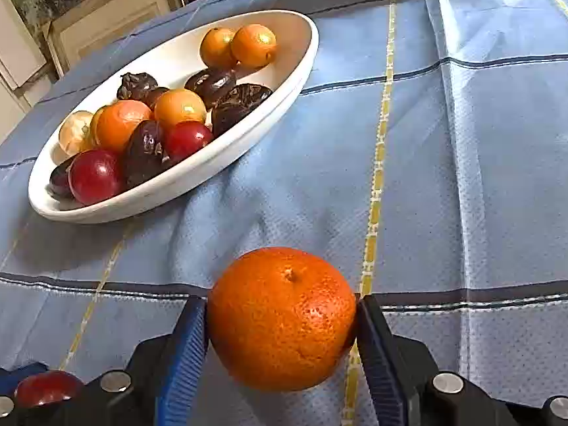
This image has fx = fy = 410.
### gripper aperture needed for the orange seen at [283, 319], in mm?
43mm.

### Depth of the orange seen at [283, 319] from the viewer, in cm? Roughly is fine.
11cm.

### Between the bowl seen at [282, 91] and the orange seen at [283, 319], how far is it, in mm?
144mm.

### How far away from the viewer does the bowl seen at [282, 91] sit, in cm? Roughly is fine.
22cm.

